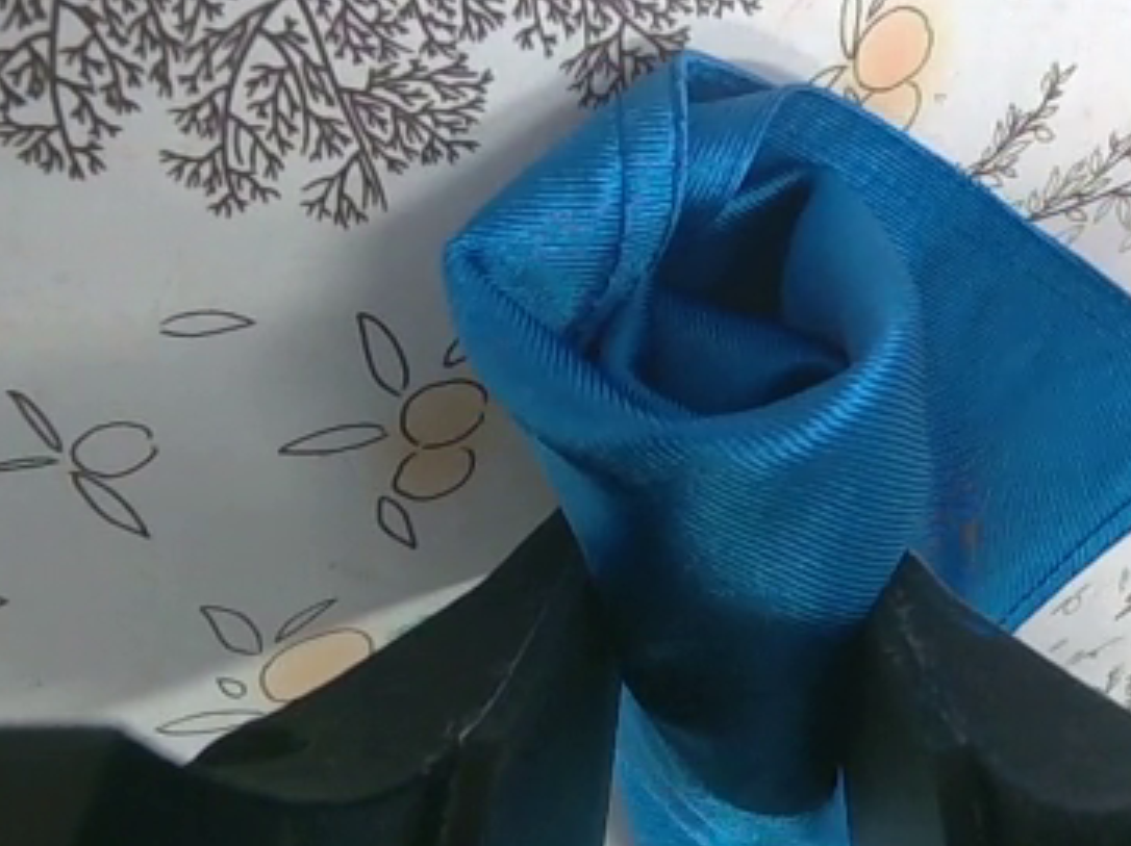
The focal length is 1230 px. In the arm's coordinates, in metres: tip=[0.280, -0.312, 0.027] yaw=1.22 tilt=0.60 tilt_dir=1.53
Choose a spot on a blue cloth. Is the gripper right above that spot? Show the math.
Blue cloth: pixel (792, 360)
Spot straight below the gripper: (684, 475)
Error right in the image ≈ 0.001 m
Error up in the image ≈ 0.033 m
Image right, in the arm's axes = (cos(yaw), sin(yaw)) = (cos(1.22), sin(1.22)) = (0.344, 0.939)
Image up, in the arm's axes = (-sin(yaw), cos(yaw)) = (-0.939, 0.344)
Move = error right * image right + error up * image up = 0.001 * (0.344, 0.939) + 0.033 * (-0.939, 0.344) = (-0.031, 0.012) m
Goal = tip + move = (0.280, -0.312) + (-0.031, 0.012) = (0.249, -0.300) m
Distance to move = sqrt((-0.031)^2 + 0.012^2) = 0.033 m
Lined up (within 0.02 m)? 0.033 >= 0.02, so no
